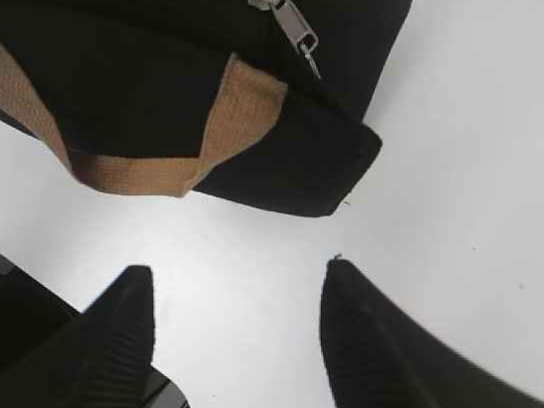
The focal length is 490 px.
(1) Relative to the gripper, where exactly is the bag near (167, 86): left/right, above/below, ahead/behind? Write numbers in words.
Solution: one inch to the left, then one inch up, then three inches forward
